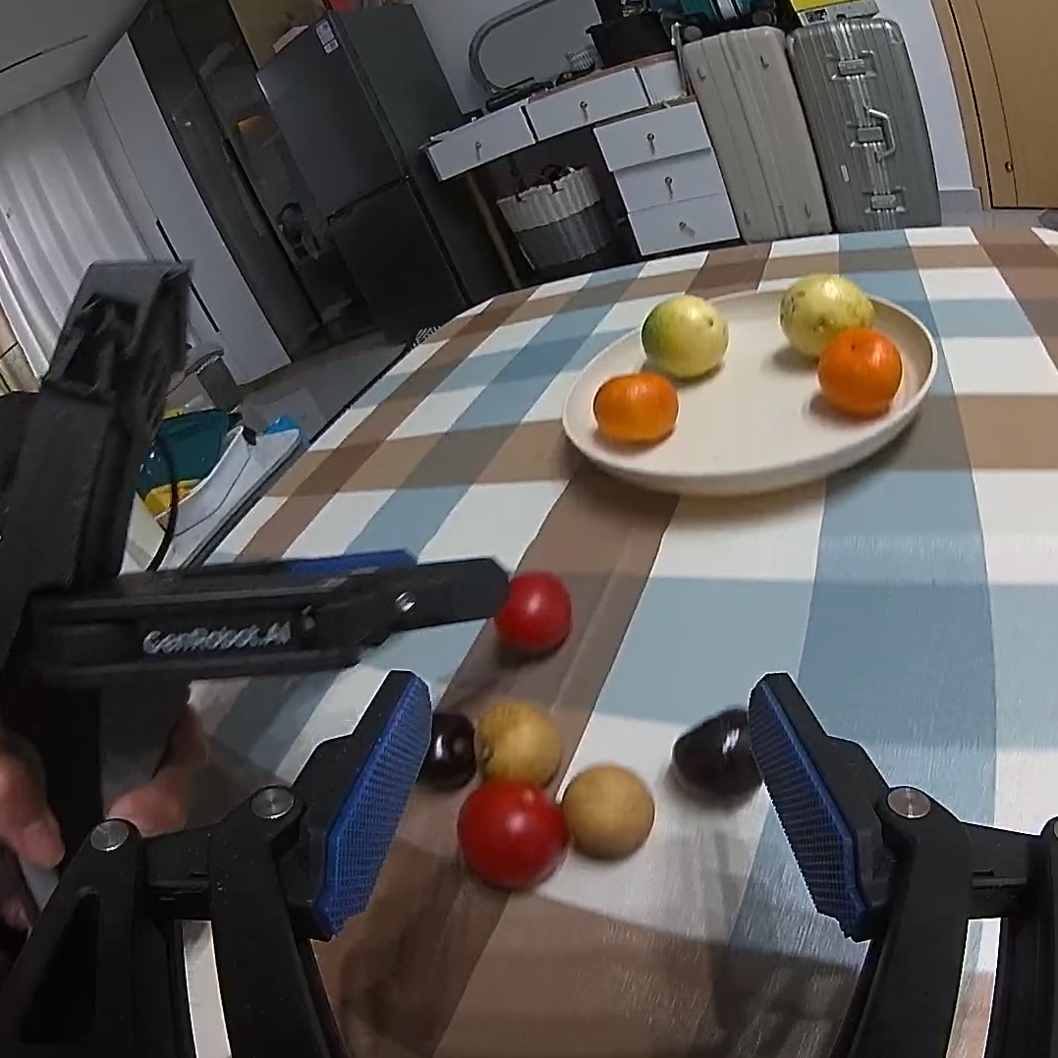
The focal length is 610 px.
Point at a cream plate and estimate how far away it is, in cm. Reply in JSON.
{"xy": [749, 445], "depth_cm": 24.8}
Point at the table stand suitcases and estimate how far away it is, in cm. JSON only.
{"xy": [857, 131], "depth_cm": 124.6}
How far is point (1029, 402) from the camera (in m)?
0.206
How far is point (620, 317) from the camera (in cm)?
42.2
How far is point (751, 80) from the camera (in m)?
1.251
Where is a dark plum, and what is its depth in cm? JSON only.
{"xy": [716, 751], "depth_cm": 13.5}
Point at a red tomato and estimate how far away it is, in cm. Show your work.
Pixel: (534, 609)
Edges: (520, 650), (553, 574)
Size in pixels = √((553 − 520)² + (650 − 574)²) = 83 px
True size ≈ 2.8 cm
Depth = focal length × true size ÷ size in pixels = 610 × 2.8 ÷ 83 = 20.6 cm
